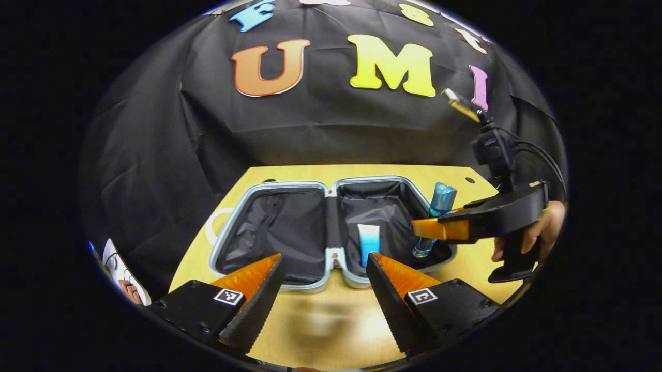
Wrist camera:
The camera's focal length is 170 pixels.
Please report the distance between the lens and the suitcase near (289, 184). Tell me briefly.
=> About 416 millimetres.
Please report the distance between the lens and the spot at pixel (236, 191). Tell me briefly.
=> About 499 millimetres.
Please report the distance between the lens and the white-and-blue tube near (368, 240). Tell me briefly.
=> About 302 millimetres.
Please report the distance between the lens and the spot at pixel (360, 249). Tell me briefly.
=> About 305 millimetres.
